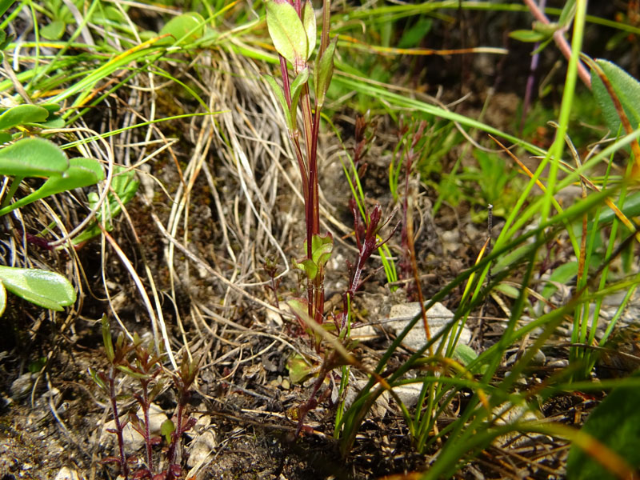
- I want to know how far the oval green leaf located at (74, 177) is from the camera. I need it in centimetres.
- 10.7 centimetres
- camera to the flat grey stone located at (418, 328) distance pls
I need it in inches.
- 5.2 inches
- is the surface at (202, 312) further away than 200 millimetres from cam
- nope
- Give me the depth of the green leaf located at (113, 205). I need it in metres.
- 0.132 metres
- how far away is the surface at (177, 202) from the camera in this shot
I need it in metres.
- 0.145 metres
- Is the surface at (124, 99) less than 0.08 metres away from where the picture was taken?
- nope
